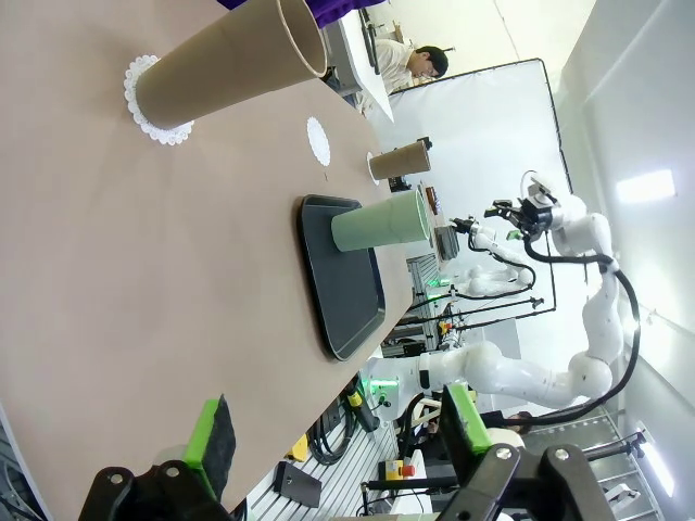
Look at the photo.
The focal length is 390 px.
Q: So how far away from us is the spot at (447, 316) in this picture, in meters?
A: 2.401 meters.
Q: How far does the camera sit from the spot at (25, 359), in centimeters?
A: 17.3 centimeters.
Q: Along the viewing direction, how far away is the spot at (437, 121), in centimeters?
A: 290.3 centimeters.
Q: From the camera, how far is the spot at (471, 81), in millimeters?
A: 2765 millimeters.
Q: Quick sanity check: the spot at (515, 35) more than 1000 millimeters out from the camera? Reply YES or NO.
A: YES.
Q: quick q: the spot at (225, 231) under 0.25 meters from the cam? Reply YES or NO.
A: NO.
